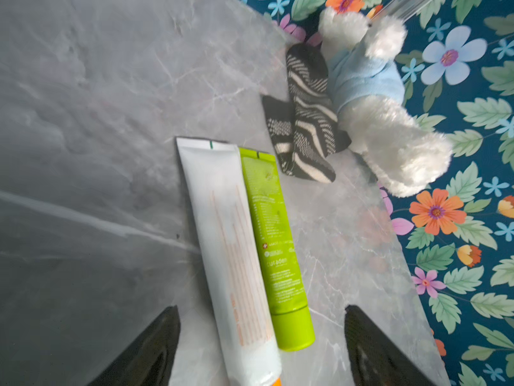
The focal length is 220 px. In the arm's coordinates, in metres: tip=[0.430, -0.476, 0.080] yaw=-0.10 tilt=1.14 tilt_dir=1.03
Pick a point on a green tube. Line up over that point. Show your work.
Green tube: pixel (288, 304)
Spot straight below the gripper: (212, 316)
Gap right in the image ≈ 0.053 m
Gap up in the image ≈ 0.006 m
Image right, in the arm's axes = (cos(yaw), sin(yaw)) = (cos(-0.10), sin(-0.10)) = (0.995, -0.100)
Image up, in the arm's axes = (-sin(yaw), cos(yaw)) = (0.100, 0.995)
Move = gap right × image right + gap up × image up = 0.053 × (0.995, -0.100) + 0.006 × (0.100, 0.995) = (0.053, 0.001) m
Target = tip + move = (0.430, -0.476) + (0.053, 0.001) = (0.483, -0.475) m
Length of the move = √(0.053² + 0.001²) = 0.053 m
Already lined up (within 0.02 m)? 0.053 ≥ 0.02, so no
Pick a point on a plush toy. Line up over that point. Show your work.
Plush toy: pixel (406, 154)
Spot straight below the gripper: (212, 316)
Gap right in the image ≈ 0.179 m
Gap up in the image ≈ 0.153 m
Image right, in the arm's axes = (cos(yaw), sin(yaw)) = (cos(-0.10), sin(-0.10)) = (0.995, -0.100)
Image up, in the arm's axes = (-sin(yaw), cos(yaw)) = (0.100, 0.995)
Move = gap right × image right + gap up × image up = 0.179 × (0.995, -0.100) + 0.153 × (0.100, 0.995) = (0.193, 0.134) m
Target = tip + move = (0.430, -0.476) + (0.193, 0.134) = (0.623, -0.342) m
Length of the move = √(0.193² + 0.134²) = 0.235 m
Already lined up (within 0.02 m)? 0.235 ≥ 0.02, so no
